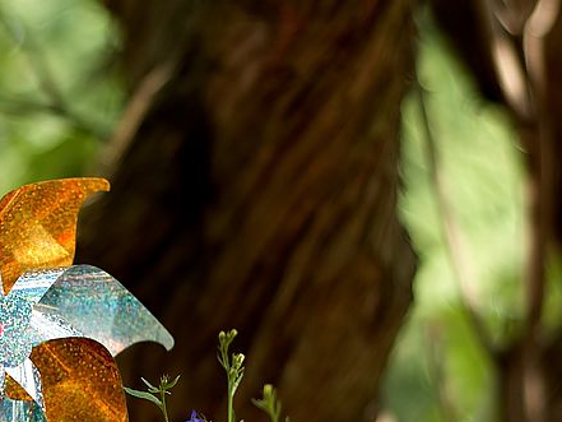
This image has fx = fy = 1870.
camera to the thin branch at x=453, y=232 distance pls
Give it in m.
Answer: 1.377 m.
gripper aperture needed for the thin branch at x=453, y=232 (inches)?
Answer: 0.5 in.
